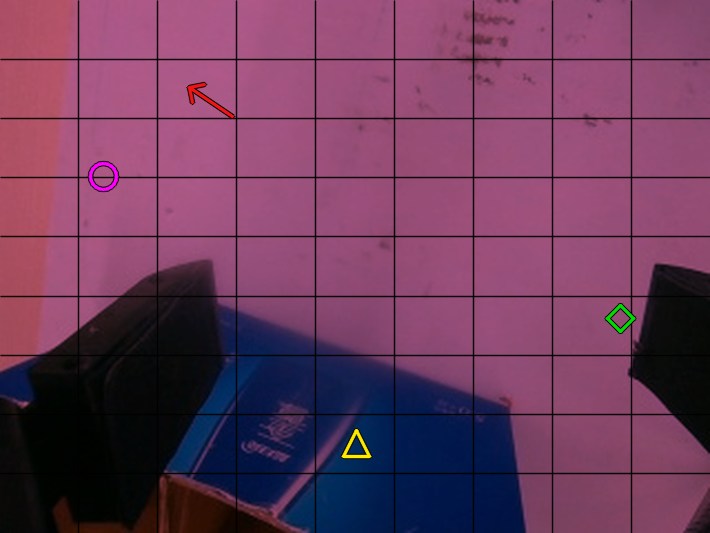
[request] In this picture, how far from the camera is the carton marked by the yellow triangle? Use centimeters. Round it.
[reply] 24 centimetres
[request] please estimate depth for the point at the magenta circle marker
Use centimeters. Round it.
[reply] 35 centimetres
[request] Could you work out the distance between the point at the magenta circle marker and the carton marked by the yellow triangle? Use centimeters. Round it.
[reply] 26 centimetres
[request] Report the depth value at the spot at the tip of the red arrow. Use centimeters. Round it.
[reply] 32 centimetres
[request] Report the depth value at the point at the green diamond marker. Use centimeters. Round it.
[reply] 29 centimetres
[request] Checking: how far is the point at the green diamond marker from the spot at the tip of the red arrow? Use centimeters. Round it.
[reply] 32 centimetres
